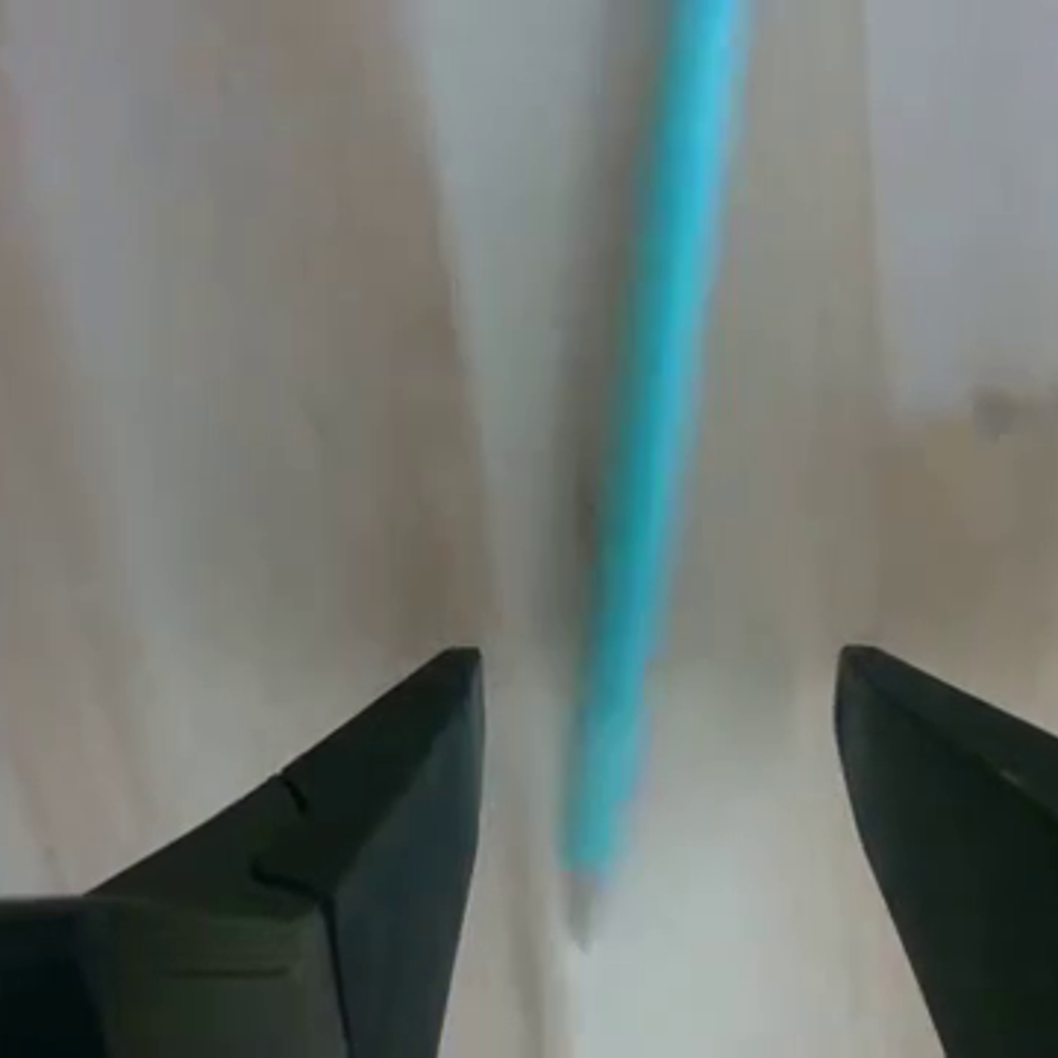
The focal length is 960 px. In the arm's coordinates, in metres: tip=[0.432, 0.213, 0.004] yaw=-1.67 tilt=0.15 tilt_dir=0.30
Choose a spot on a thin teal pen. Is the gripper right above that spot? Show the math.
Thin teal pen: at (692, 145)
Going straight down, the gripper lands at: (681, 663)
Gap right in the picture ≈ 0.000 m
Gap up in the picture ≈ 0.059 m
Picture right, in the arm's axes = (cos(yaw), sin(yaw)) = (cos(-1.67), sin(-1.67)) = (-0.099, -0.995)
Picture up, in the arm's axes = (-sin(yaw), cos(yaw)) = (0.995, -0.099)
Move = gap right × picture right + gap up × picture up = 0.000 × (-0.099, -0.995) + 0.059 × (0.995, -0.099) = (0.059, -0.006) m
Target = tip + move = (0.432, 0.213) + (0.059, -0.006) = (0.491, 0.207) m
Distance to move = √(0.059² + (-0.006)²) = 0.059 m
Lined up (within 0.02 m)? 0.059 ≥ 0.02, so no
